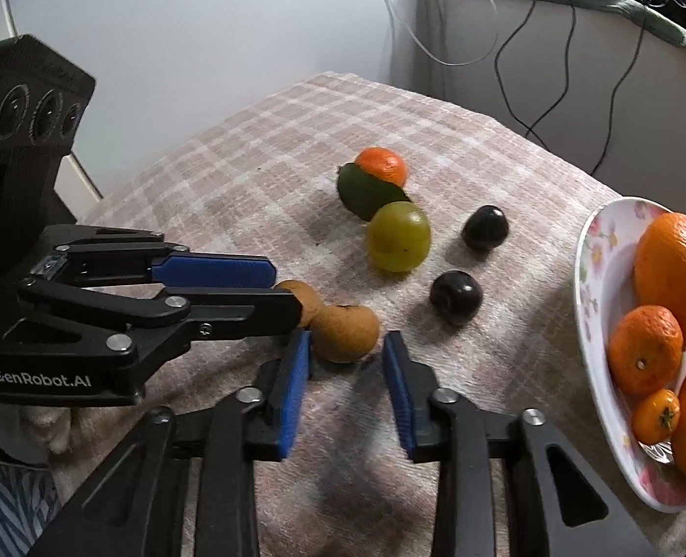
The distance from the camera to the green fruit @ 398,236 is 13.6 centimetres.
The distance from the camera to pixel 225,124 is 29.4 centimetres.
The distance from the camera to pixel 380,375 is 12.5 centimetres.
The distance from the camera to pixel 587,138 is 33.1 centimetres.
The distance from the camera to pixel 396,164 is 16.4 centimetres.
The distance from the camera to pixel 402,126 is 23.6 centimetres.
